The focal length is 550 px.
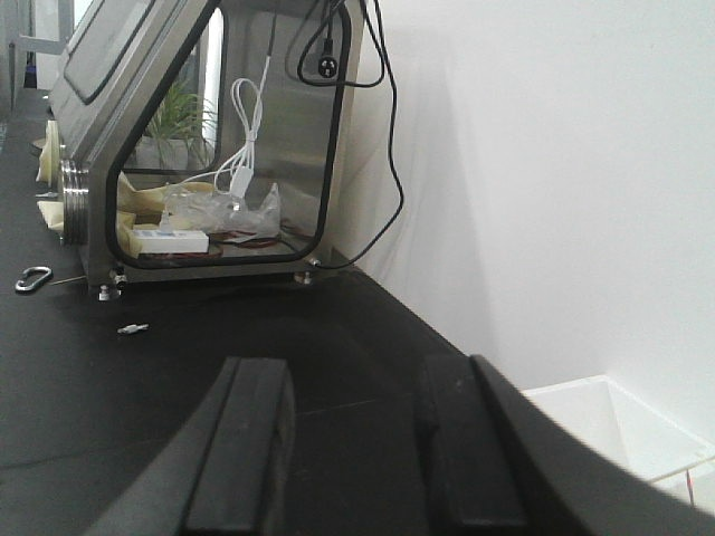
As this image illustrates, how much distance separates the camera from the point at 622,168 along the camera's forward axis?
2.277ft

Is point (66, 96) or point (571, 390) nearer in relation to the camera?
point (571, 390)

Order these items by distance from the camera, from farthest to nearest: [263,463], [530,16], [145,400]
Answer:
[530,16], [145,400], [263,463]

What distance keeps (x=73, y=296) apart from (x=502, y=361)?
0.723m

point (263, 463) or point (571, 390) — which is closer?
point (263, 463)

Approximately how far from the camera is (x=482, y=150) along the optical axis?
2.985 feet

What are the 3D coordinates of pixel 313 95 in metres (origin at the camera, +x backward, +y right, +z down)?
(-1.067, -0.087, -0.297)

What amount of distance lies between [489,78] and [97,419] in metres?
0.740

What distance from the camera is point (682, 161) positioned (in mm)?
630

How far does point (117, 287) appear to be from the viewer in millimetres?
967

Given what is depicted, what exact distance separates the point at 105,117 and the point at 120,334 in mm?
334

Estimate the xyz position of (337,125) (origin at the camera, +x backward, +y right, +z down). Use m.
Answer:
(-1.039, -0.039, -0.233)

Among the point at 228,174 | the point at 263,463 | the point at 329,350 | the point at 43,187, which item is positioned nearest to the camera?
the point at 263,463

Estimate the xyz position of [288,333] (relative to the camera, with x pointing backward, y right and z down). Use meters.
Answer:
(-0.943, -0.119, 0.143)

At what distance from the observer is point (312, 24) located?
104.5 centimetres

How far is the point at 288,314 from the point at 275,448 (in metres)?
0.928

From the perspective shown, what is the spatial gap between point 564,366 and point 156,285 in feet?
2.351

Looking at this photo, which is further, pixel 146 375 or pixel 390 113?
pixel 390 113

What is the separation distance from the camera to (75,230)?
3.058ft

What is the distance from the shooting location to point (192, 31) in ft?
2.754

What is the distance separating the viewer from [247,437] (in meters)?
0.087

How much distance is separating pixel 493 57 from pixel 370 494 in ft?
2.171

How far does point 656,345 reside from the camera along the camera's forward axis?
66.7 cm
